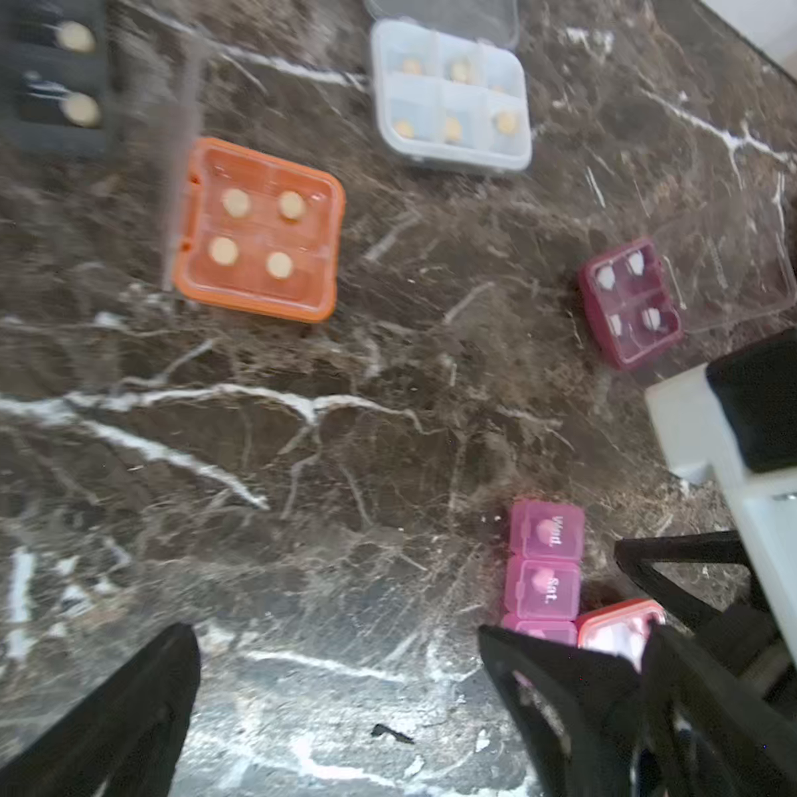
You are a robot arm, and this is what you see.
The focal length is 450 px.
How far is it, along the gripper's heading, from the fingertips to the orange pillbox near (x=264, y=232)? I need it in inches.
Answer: 6.1
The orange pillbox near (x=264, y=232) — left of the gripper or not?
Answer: Yes
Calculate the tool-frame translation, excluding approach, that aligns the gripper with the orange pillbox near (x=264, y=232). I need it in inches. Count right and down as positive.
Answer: -2.8, -2.3
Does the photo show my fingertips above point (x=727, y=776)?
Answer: Yes
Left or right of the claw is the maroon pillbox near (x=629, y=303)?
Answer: right
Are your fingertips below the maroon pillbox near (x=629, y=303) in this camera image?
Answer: Yes
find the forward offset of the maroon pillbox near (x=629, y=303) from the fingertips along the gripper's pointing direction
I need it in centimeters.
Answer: 22.8
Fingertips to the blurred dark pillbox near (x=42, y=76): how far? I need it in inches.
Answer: 9.3
